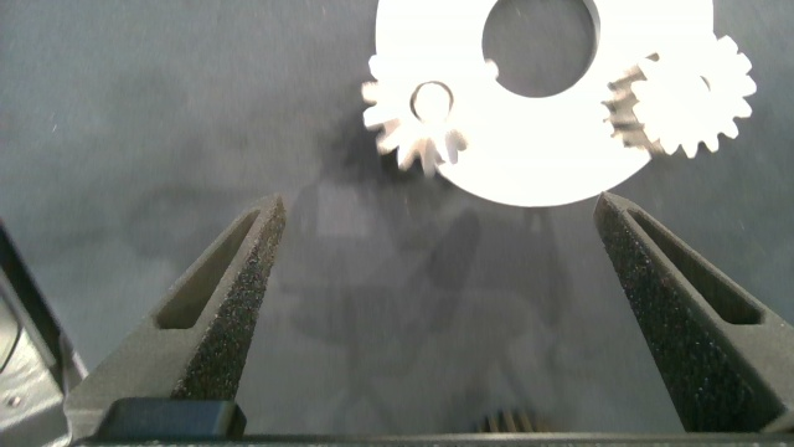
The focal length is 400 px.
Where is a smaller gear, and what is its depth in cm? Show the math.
Location: (676, 104)
Endpoints: (667, 50), (698, 147)
Apparent size = √((698 − 667)² + (147 − 50)²) = 102 px
True size ≈ 3.7 cm
Depth = focal length × true size / apparent size = 400 × 3.7 / 102 = 14.5 cm
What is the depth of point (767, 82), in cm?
17.3
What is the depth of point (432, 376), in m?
0.203
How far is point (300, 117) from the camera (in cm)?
18.1
